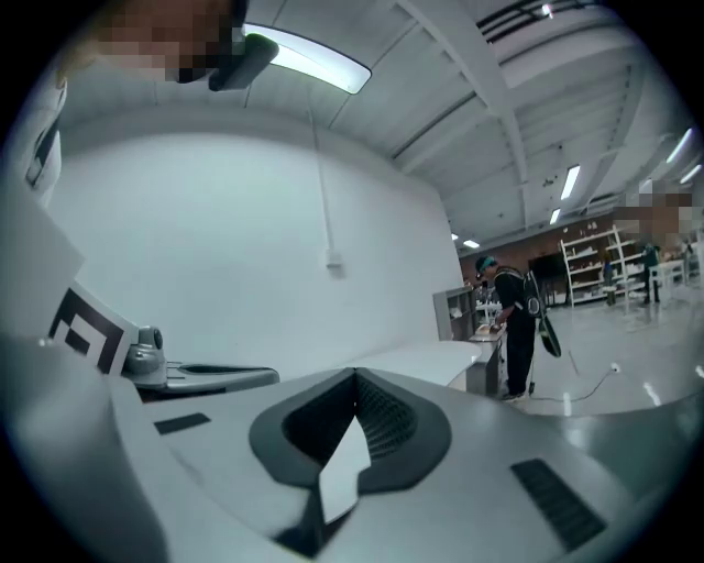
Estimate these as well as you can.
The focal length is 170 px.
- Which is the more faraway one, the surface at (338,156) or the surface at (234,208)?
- The surface at (338,156)
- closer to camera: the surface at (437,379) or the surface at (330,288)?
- The surface at (437,379)
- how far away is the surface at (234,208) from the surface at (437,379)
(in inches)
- 43.8 in
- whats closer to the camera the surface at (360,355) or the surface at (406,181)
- The surface at (360,355)
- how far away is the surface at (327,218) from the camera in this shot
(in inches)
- 36.5 in
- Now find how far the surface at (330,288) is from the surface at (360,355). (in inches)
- 16.3 in
